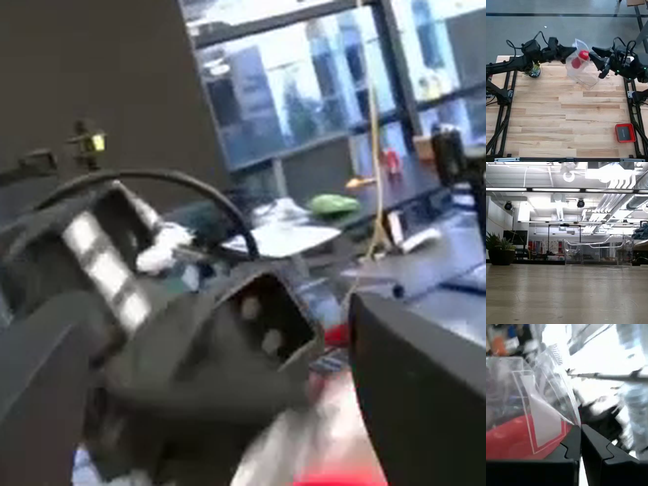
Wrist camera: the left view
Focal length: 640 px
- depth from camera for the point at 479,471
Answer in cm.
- I'd say 7.4 centimeters.
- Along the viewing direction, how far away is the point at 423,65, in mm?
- Somewhere near 4594 millimeters.
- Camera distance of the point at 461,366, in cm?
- Roughly 8.1 centimeters.
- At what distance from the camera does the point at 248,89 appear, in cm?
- Maybe 405.7 centimeters.
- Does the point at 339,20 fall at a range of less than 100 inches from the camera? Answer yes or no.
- No.
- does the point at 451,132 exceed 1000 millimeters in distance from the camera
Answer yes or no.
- Yes.
